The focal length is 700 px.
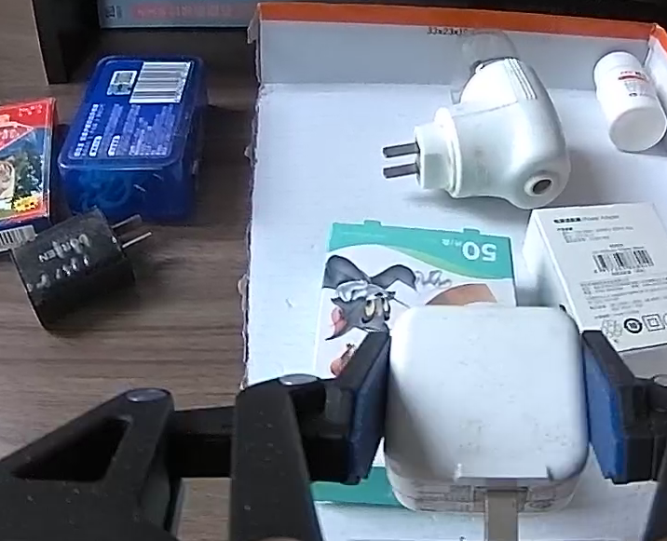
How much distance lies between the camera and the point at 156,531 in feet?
0.229

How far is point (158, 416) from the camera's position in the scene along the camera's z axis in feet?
0.319

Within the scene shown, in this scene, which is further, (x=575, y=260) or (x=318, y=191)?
(x=318, y=191)

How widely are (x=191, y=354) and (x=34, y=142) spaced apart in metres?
0.137

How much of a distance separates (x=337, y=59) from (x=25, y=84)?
0.614ft

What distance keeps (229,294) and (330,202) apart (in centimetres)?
6.6

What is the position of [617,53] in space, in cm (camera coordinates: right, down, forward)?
(15.9, -12.3, 35.8)

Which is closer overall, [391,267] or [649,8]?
[391,267]

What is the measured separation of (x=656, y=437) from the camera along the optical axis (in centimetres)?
9.5

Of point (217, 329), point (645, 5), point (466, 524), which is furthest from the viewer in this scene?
point (645, 5)

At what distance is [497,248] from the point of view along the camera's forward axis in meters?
0.256

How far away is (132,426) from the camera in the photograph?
0.309 feet

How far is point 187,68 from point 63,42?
0.092 meters

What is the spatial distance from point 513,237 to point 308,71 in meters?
0.148

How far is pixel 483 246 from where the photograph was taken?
0.837ft

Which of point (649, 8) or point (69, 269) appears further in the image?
point (649, 8)

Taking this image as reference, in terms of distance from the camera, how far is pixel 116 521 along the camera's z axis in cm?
7.1

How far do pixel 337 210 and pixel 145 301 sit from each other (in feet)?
0.309

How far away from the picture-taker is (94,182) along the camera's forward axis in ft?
0.945

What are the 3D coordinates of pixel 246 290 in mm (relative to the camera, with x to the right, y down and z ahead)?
(-36, 8, 282)

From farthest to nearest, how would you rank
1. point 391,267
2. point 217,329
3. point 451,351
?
point 217,329 > point 391,267 > point 451,351

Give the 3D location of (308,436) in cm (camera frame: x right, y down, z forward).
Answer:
(-0.4, 2.6, 10.6)

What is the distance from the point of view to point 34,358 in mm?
257
